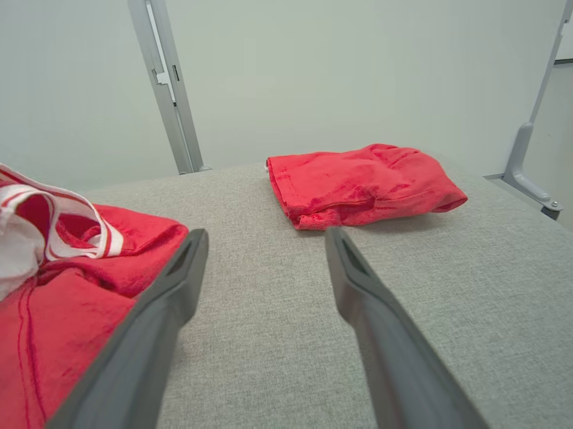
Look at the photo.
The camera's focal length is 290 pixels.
| closer to viewer the spot at pixel (437, 165) vs the spot at pixel (449, 269) | The spot at pixel (449, 269) |
| estimated 3D distance, the spot at pixel (488, 396) to the spot at pixel (6, 31) | 34in |
| the spot at pixel (437, 165) to the spot at pixel (232, 393) straight line | 11in |
| the spot at pixel (449, 269) / the spot at pixel (338, 186) distance | 5in |
| depth at the spot at pixel (338, 186) | 12in |
| camera depth of the spot at pixel (232, 393) | 7in |
| depth reading for the spot at pixel (488, 396) | 7in |
